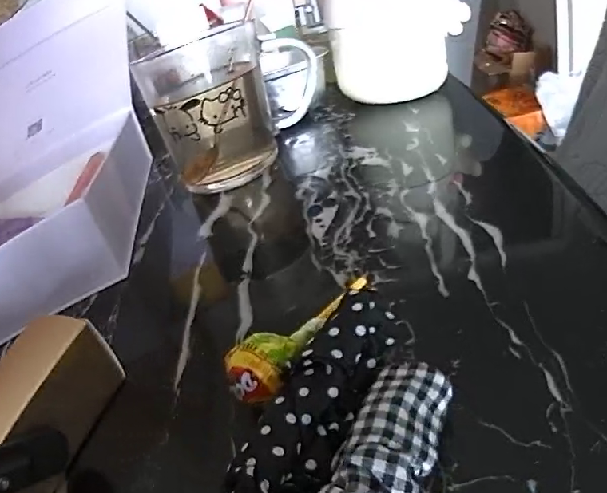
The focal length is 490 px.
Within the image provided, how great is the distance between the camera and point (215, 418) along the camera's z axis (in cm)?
17.6

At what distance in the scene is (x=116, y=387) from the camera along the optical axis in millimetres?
205

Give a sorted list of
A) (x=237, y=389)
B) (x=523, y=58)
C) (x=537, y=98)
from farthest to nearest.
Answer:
(x=523, y=58) → (x=537, y=98) → (x=237, y=389)

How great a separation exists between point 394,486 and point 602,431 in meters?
0.073

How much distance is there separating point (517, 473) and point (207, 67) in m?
0.276

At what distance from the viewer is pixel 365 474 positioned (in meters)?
0.108

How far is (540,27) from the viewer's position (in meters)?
1.927

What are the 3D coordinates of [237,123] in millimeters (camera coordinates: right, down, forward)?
(-45, -82, 318)

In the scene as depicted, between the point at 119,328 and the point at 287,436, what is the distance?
152 millimetres

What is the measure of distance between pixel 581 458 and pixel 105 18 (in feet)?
2.086

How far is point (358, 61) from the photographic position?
0.394 m

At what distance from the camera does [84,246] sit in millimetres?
275

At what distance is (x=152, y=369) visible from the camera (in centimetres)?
21.2

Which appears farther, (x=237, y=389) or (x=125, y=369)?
(x=125, y=369)

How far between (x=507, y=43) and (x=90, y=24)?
2183mm

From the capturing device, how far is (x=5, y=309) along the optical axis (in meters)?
0.277

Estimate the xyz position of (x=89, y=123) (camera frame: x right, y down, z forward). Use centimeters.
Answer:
(-21.3, -13.1, 44.8)

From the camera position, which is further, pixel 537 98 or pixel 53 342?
pixel 537 98

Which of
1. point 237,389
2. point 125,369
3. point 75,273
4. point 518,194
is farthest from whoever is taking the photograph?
point 75,273

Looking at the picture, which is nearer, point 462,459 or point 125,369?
point 462,459

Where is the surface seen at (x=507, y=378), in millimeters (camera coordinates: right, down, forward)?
(69, 43, 151)

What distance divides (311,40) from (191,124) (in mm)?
295

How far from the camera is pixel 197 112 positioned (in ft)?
1.001
